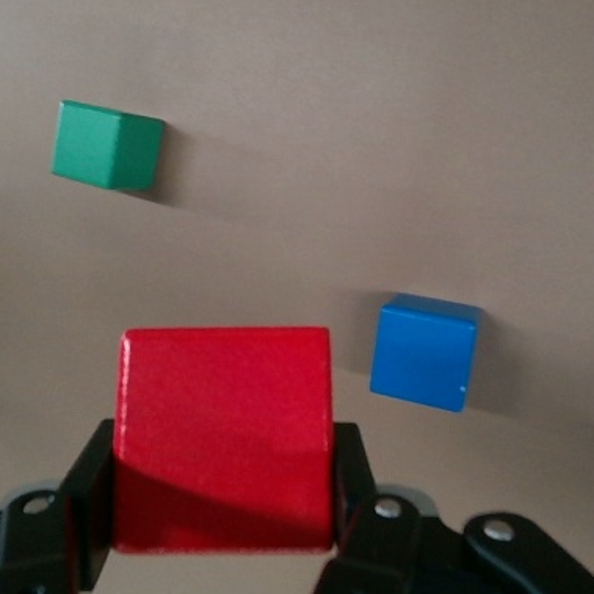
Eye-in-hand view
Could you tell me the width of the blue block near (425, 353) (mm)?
approx. 51 millimetres
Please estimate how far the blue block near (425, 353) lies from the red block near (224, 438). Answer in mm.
approx. 202 millimetres
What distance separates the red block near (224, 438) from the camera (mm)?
approx. 133 millimetres
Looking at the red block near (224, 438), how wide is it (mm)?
approx. 49 millimetres
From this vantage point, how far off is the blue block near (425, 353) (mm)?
approx. 313 millimetres
